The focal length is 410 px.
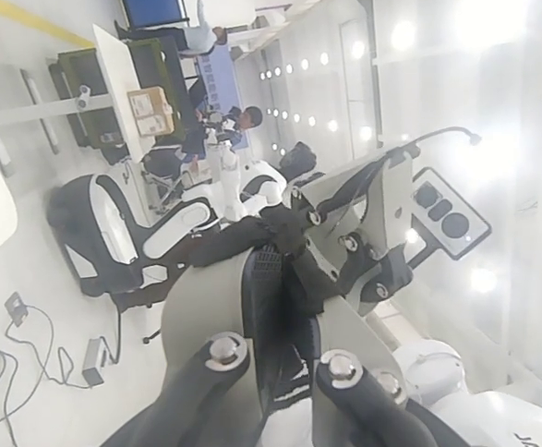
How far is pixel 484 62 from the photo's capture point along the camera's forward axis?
14.980 feet

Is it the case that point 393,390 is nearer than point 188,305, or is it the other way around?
point 393,390

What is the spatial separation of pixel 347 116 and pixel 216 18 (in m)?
2.468

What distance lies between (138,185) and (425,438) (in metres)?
3.922

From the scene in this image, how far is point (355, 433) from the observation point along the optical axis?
0.253ft

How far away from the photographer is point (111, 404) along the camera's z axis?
2345mm

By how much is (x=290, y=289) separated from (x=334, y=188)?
7.6 cm

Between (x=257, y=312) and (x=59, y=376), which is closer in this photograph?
(x=257, y=312)

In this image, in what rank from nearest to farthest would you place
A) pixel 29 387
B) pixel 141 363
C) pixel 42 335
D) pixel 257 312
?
pixel 257 312, pixel 29 387, pixel 42 335, pixel 141 363

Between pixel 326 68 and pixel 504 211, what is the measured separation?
12.954 ft

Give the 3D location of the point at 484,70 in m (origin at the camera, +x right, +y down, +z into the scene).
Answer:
(2.362, -1.640, 4.574)

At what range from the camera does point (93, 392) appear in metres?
2.167

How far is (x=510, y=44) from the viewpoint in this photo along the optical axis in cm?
426.2

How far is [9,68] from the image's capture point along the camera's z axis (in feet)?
7.829

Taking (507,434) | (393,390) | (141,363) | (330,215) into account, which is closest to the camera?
(393,390)

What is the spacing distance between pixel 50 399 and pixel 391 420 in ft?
6.723

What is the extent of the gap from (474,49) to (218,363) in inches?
215.20

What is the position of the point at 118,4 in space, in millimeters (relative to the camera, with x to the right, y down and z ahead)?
(-2021, -2902, 6022)

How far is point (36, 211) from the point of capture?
217.0cm

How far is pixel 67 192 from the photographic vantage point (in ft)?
7.811

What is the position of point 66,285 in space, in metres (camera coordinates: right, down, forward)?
(-1.071, 0.347, 2.217)

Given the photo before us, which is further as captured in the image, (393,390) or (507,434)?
(507,434)

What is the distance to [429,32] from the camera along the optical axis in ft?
17.427
